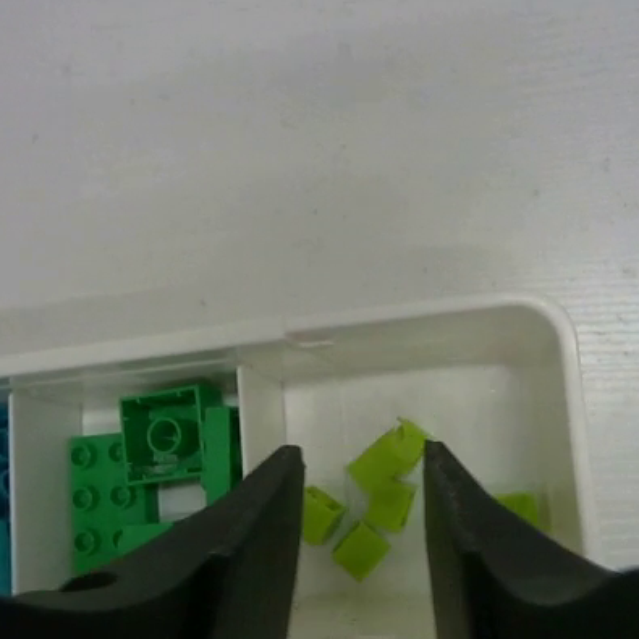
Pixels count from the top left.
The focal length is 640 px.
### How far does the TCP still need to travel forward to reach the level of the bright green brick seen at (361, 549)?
About 1.3 centimeters, forward only.

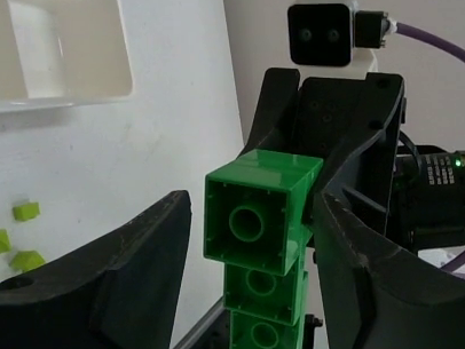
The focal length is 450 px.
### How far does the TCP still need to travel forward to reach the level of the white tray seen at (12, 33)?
About 15.7 centimeters, forward only.

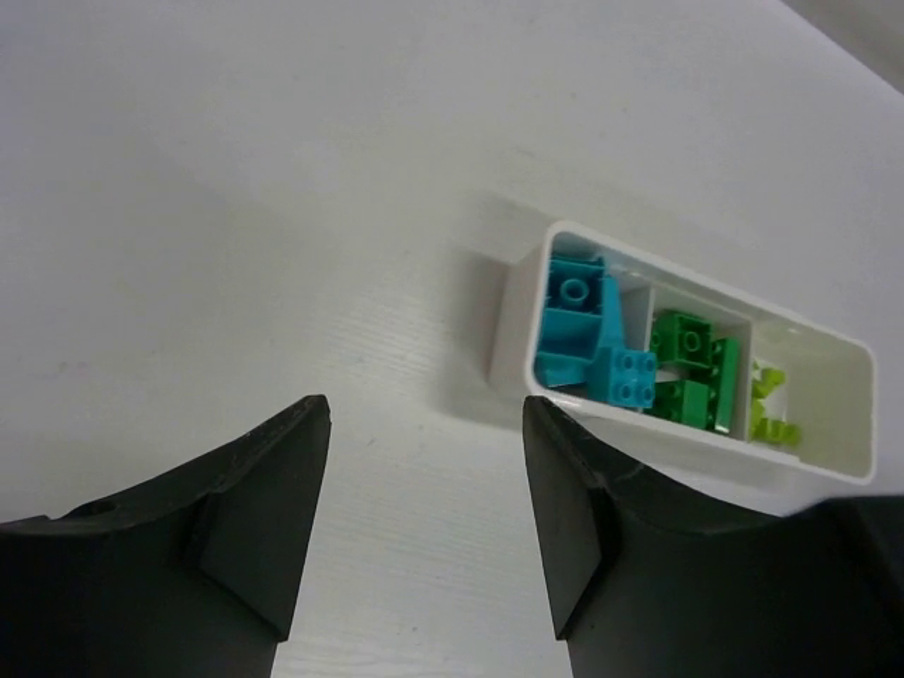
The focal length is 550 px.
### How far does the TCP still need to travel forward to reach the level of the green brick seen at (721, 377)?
About 12.8 centimeters, forward only.

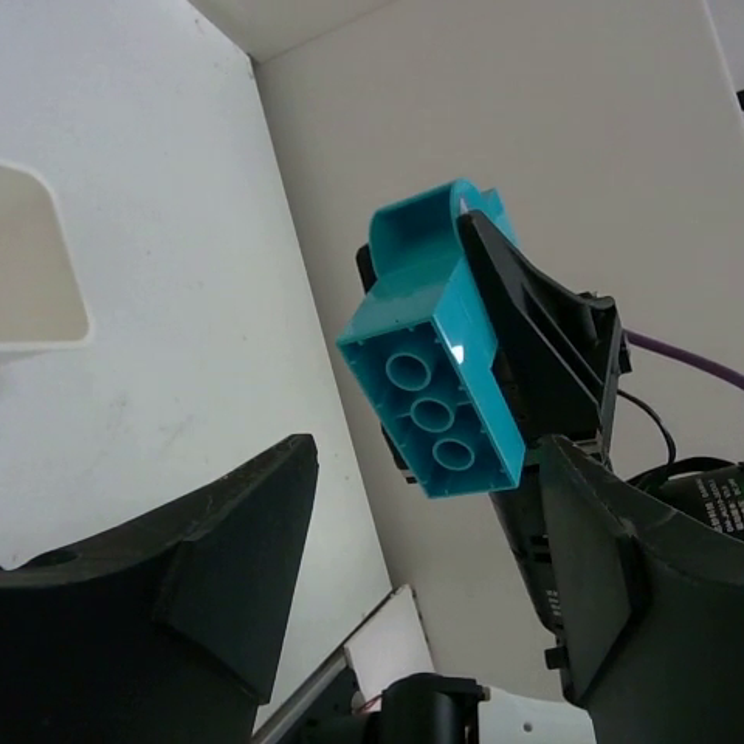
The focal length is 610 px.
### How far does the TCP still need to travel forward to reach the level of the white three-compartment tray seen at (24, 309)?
About 15.2 centimeters, forward only.

